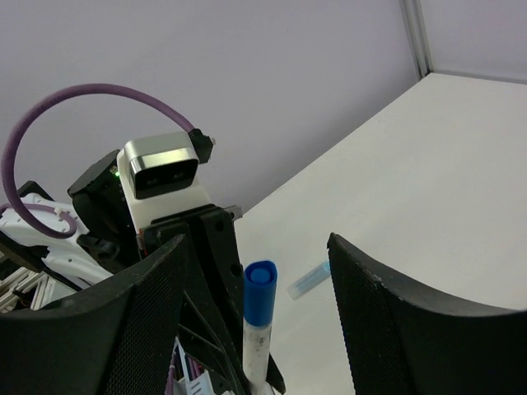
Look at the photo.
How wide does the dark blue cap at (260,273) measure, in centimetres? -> It's about 1.4 cm across.
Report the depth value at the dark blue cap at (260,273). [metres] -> The dark blue cap at (260,273) sits about 0.144 m away.
